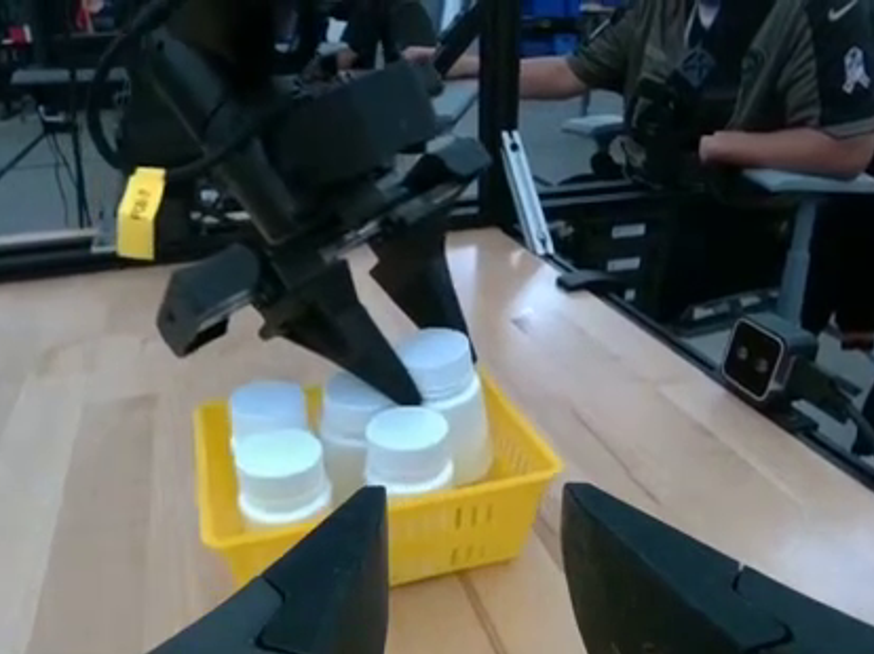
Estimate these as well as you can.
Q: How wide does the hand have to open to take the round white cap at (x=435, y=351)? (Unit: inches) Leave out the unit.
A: 1.3
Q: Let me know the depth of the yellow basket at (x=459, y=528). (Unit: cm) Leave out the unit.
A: 28.6
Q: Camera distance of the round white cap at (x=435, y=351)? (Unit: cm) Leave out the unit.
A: 31.2
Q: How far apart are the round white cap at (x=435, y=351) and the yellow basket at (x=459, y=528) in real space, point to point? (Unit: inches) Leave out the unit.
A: 3.2
